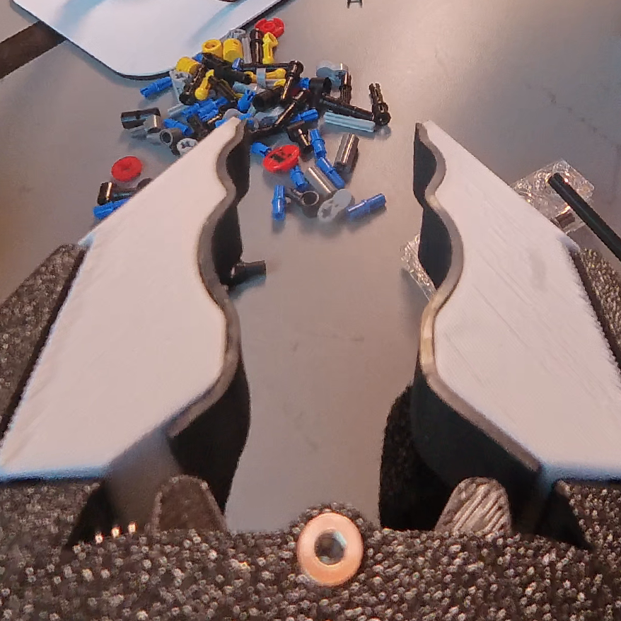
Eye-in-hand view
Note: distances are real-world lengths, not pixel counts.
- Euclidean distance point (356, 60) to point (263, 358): 15.3 cm
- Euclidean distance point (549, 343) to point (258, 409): 12.2 cm
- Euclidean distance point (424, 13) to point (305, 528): 27.5 cm
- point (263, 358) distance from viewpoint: 19.5 cm
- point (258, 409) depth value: 18.8 cm
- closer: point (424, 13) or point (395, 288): Point (395, 288)
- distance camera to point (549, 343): 7.9 cm
